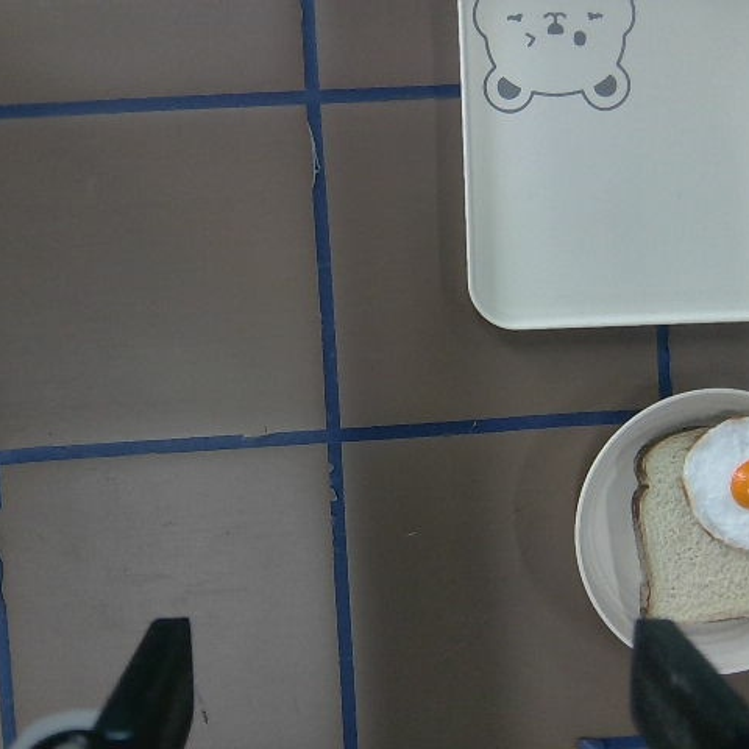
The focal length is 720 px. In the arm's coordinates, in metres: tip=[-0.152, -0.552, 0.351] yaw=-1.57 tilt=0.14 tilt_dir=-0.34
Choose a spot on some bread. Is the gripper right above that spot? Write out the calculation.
Bread: at (701, 578)
Spot straight below the gripper: (349, 469)
Offset right in the image ~ 0.244 m
Offset up in the image ~ -0.080 m
Image right, in the arm's axes = (cos(yaw), sin(yaw)) = (cos(-1.57), sin(-1.57)) = (0.001, -1.000)
Image up, in the arm's axes = (-sin(yaw), cos(yaw)) = (1.000, 0.001)
Move = offset right * image right + offset up * image up = 0.244 * (0.001, -1.000) + (-0.080) * (1.000, 0.001) = (-0.080, -0.244) m
Target = tip + move = (-0.152, -0.552) + (-0.080, -0.244) = (-0.232, -0.796) m
Distance to move = sqrt((-0.080)**2 + (-0.244)**2) = 0.257 m
Lined up (within 0.02 m)? 0.257 >= 0.02, so no
